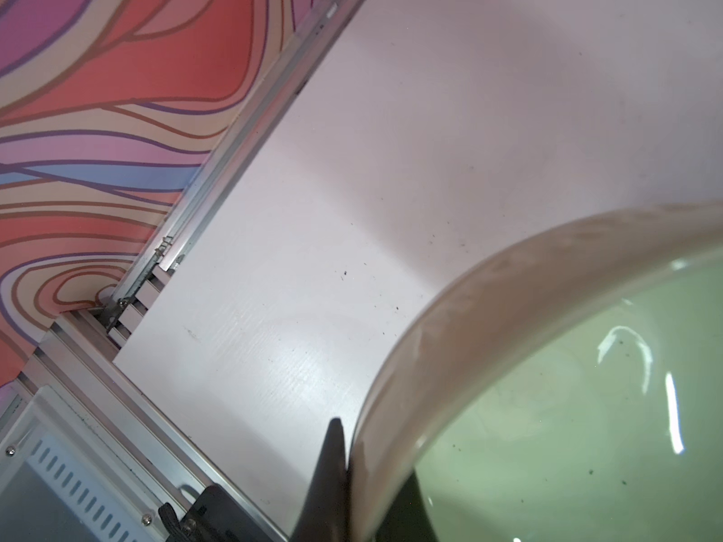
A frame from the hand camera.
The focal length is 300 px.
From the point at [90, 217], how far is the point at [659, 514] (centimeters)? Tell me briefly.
It comes to 39.5 cm.
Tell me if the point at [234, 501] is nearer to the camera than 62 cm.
yes
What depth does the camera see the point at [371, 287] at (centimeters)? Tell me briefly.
Depth: 27.3 cm.
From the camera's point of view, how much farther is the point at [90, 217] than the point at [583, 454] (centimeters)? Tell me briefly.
The point at [90, 217] is farther by 11.8 cm.
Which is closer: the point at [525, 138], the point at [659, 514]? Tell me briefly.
Looks like the point at [659, 514].
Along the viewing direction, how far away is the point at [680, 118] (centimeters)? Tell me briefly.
26.3 cm.
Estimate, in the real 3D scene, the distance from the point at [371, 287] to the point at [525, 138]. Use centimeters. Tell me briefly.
Straight line: 17.7 cm.
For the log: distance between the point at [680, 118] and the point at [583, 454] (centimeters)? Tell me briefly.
They're about 28.4 cm apart.
